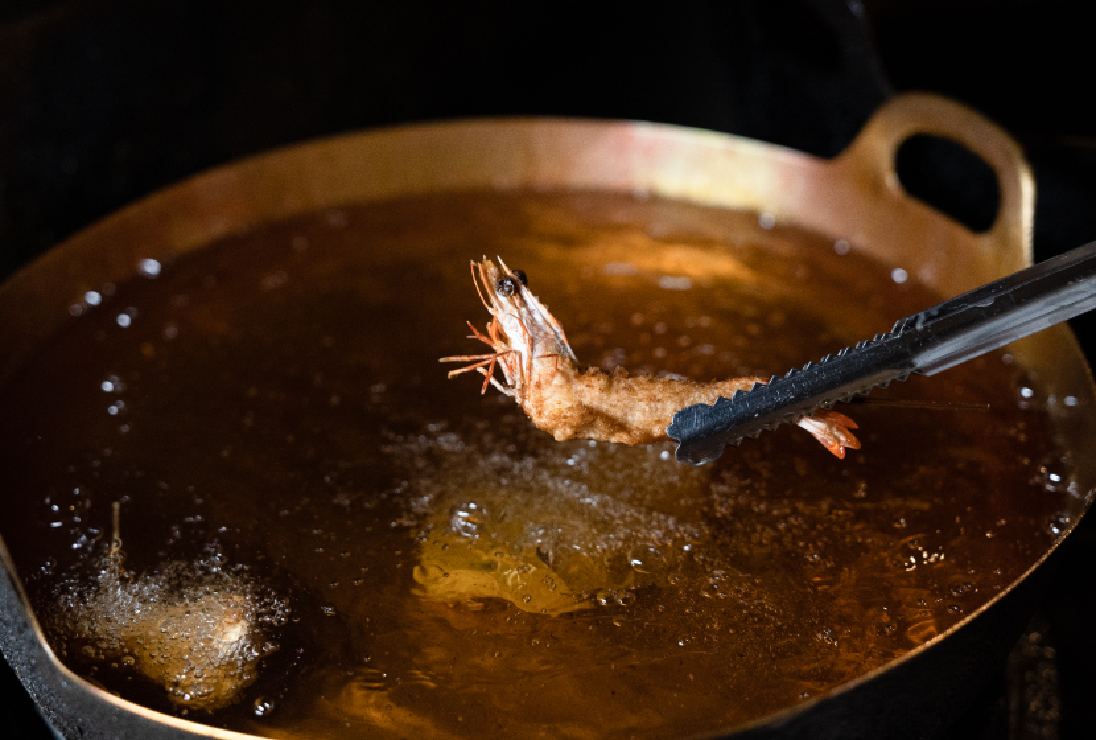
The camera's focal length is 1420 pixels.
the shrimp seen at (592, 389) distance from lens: 45.3 cm
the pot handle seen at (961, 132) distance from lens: 56.9 cm
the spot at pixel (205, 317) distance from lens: 56.7 cm
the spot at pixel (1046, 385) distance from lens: 52.1 cm
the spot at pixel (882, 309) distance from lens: 57.3 cm
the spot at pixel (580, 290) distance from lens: 58.5 cm
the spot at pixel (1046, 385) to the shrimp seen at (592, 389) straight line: 18.3 cm
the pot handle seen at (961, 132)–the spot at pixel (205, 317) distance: 31.3 cm
